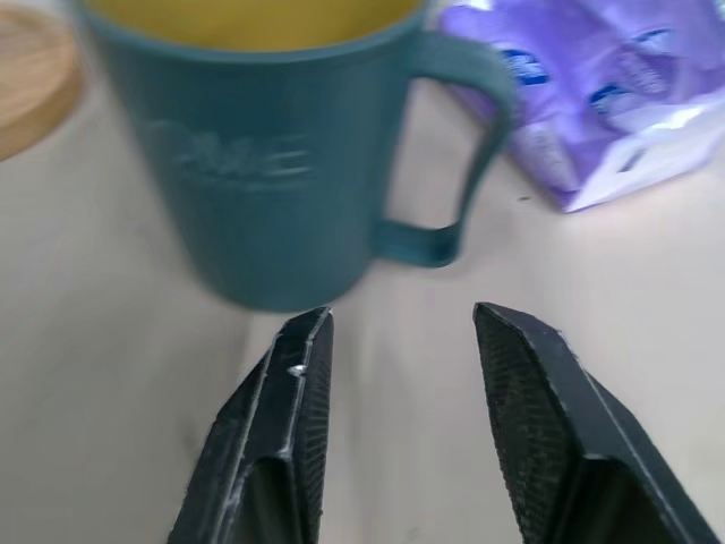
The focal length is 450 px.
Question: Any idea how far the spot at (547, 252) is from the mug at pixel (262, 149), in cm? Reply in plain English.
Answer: About 11.6 centimetres.

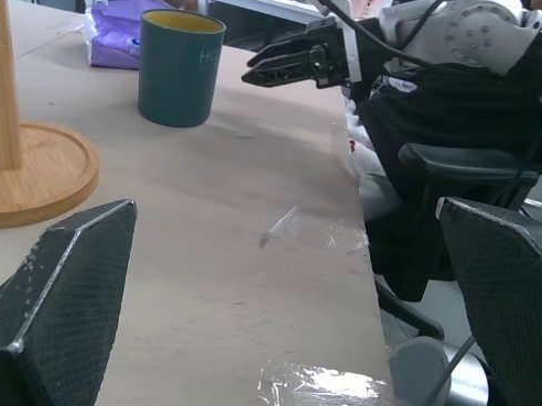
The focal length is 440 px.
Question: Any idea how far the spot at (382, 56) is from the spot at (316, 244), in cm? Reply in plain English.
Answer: About 19.0 centimetres.

